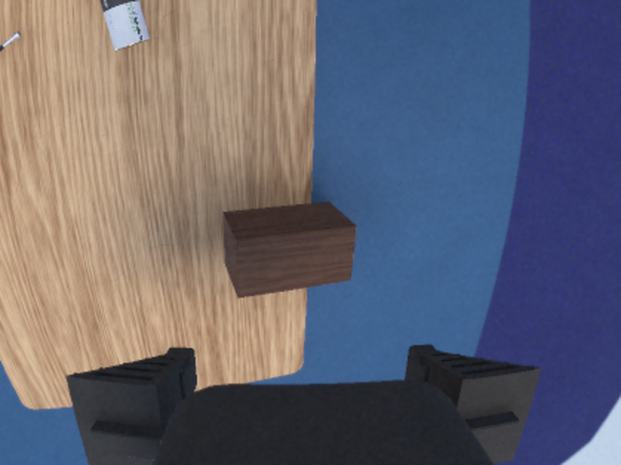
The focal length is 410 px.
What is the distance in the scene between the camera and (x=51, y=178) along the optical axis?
0.190 metres

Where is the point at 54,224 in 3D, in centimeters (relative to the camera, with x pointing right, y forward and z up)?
(-14.5, 20.1, 0.4)

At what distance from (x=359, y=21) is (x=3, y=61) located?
200mm

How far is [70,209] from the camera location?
0.201 metres

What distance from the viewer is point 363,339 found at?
1.085 feet

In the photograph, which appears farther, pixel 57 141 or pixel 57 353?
pixel 57 353

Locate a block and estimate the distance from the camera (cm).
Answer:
(288,248), 21.6 cm

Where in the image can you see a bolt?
(5,45)

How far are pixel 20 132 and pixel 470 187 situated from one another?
0.309 m

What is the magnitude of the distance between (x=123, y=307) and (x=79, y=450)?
16.7cm

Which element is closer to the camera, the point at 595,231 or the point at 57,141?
the point at 57,141

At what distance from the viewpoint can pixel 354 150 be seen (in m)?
0.254

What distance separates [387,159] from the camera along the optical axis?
0.265 meters

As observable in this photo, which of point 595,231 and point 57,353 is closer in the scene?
point 57,353

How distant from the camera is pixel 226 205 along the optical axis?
23.6cm

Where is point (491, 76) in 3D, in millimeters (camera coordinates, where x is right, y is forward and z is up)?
(136, 269, 114)

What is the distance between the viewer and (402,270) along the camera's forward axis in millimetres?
313

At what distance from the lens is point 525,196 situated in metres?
1.382

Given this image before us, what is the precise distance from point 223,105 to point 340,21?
0.277 feet
